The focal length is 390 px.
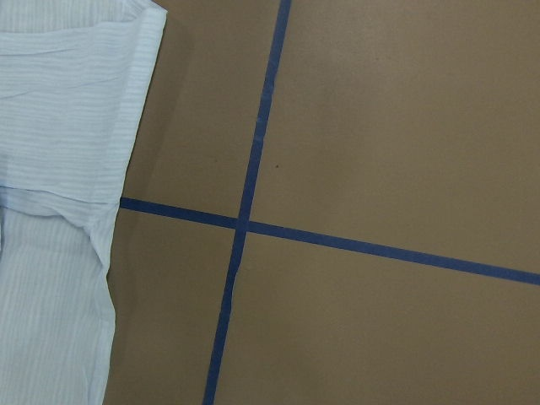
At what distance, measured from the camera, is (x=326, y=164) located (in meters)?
0.346

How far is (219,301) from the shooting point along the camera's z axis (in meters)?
0.345

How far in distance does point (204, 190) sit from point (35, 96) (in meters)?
0.171

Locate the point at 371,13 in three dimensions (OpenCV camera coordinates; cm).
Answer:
(8.9, -16.6, 34.6)

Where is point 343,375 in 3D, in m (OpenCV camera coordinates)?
(0.064, 0.155, 0.346)

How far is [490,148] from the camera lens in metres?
0.346

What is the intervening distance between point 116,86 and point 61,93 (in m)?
0.053

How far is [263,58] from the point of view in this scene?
1.136 ft

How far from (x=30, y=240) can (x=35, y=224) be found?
0.048 feet

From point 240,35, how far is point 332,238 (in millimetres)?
198

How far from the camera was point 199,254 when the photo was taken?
0.346 metres

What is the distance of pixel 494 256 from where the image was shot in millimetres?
346

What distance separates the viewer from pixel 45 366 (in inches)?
13.45

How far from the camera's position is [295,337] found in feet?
1.133

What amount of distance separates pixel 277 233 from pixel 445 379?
19.8 centimetres

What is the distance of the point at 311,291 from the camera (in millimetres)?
346

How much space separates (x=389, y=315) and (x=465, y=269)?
3.11 inches

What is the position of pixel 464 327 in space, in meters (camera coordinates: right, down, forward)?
(0.172, 0.113, 0.346)
